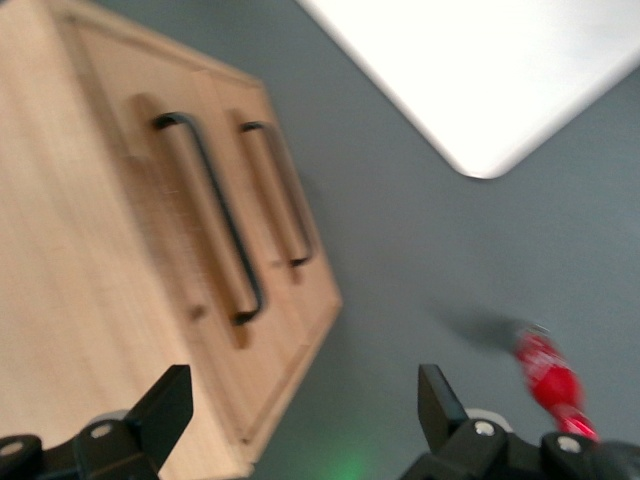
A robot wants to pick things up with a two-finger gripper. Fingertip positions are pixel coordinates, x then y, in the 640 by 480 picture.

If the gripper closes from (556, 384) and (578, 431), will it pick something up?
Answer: Yes

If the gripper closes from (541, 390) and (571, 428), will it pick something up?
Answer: Yes

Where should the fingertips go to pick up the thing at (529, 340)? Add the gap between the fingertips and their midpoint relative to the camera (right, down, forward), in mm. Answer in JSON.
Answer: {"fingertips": [[528, 419], [600, 393]], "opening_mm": 73, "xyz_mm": [246, 171, 392]}

